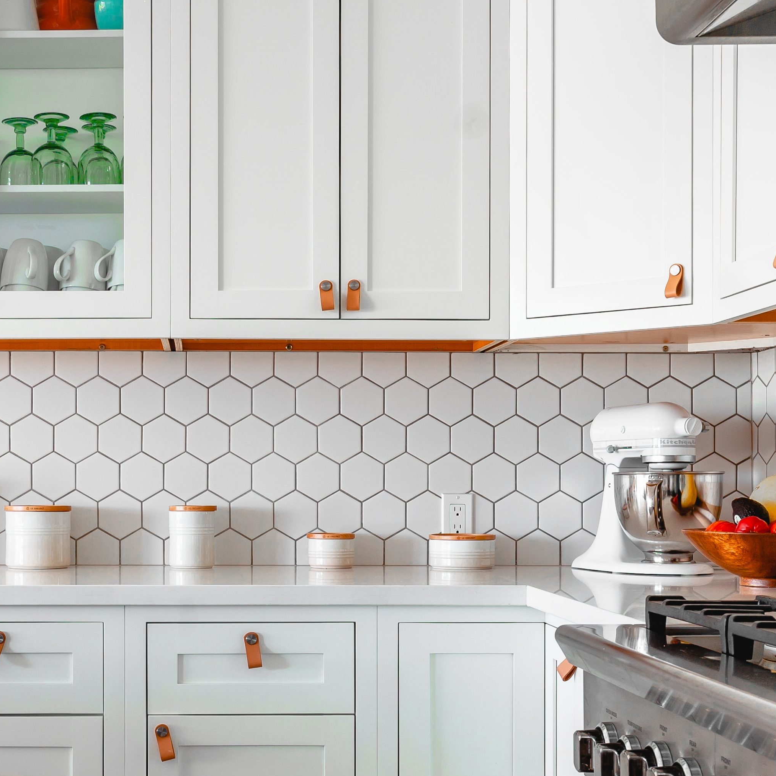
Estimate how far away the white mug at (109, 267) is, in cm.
241.2
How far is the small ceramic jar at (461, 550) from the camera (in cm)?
249.4
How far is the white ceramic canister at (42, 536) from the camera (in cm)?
249.4
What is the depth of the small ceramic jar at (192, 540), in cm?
251.2
